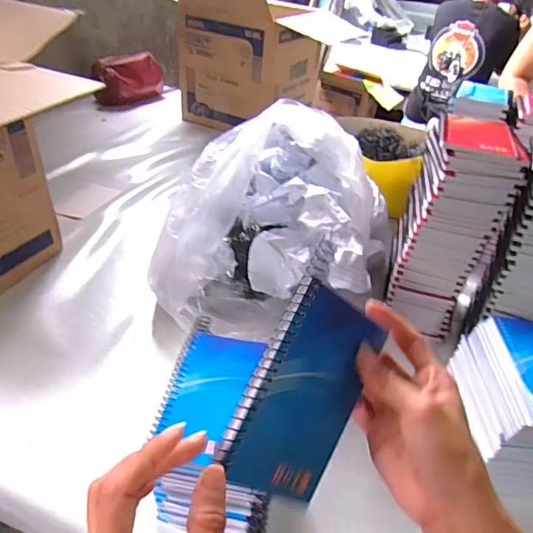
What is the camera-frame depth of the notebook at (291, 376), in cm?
28.0
